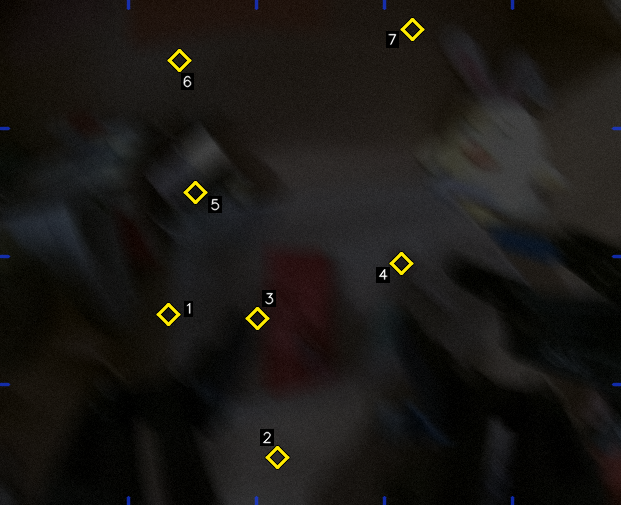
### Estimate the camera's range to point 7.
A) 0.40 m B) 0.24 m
B) 0.24 m

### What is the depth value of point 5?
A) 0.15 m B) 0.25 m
B) 0.25 m

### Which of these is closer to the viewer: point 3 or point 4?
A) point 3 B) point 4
A) point 3

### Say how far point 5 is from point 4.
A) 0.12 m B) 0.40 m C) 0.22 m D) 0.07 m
C) 0.22 m

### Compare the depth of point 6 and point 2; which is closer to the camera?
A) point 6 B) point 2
B) point 2

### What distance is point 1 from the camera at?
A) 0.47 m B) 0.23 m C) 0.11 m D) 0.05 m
B) 0.23 m

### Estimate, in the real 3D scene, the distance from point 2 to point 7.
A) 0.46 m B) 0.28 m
A) 0.46 m

